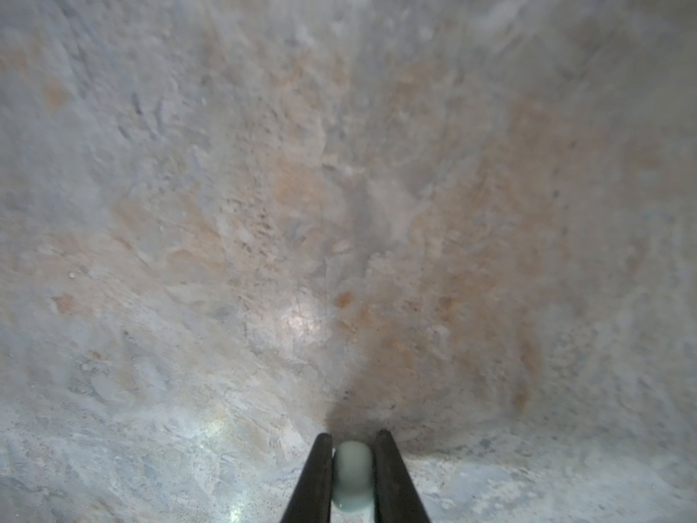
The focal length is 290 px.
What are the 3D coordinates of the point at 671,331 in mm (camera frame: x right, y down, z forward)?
(75, 15, 67)

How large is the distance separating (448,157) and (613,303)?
5.0cm

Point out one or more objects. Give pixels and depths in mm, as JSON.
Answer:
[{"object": "mint-green earbud", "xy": [353, 475], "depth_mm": 83}]

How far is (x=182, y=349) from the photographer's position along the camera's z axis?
93mm

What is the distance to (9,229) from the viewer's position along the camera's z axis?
0.291 ft

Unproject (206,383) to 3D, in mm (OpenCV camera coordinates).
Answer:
(-48, 38, 96)

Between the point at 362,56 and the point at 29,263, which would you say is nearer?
the point at 362,56

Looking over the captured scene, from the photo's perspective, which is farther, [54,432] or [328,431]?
[54,432]

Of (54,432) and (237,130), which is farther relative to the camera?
(54,432)

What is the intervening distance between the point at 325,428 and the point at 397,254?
0.199 ft

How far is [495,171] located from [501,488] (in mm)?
91

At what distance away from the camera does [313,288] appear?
0.078 meters

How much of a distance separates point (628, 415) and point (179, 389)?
0.135 metres

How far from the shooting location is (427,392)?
0.272ft

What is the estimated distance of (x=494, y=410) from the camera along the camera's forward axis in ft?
0.266

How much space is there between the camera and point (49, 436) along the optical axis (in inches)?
4.77

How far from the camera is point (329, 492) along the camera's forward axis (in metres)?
0.068

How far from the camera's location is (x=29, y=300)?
9.7 centimetres
